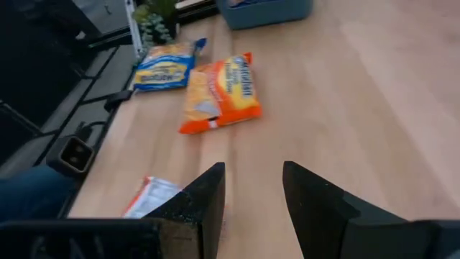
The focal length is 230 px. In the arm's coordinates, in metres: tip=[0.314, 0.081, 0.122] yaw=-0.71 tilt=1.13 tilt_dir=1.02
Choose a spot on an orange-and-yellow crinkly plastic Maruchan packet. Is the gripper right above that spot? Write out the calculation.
Orange-and-yellow crinkly plastic Maruchan packet: at (223, 103)
Spot straight below the gripper: (291, 250)
Error right in the picture ≈ -0.057 m
Error up in the picture ≈ 0.178 m
Picture right, in the arm's axes = (cos(yaw), sin(yaw)) = (cos(-0.71), sin(-0.71)) = (0.758, -0.652)
Picture up, in the arm's axes = (-sin(yaw), cos(yaw)) = (0.652, 0.758)
Move = error right · picture right + error up · picture up = -0.057 · (0.758, -0.652) + 0.178 · (0.652, 0.758) = (0.073, 0.172) m
Goal = tip + move = (0.314, 0.081) + (0.073, 0.172) = (0.387, 0.253) m
Distance to move = √(0.073² + 0.172²) = 0.187 m
Lined up (within 0.02 m)? 0.187 ≥ 0.02, so no
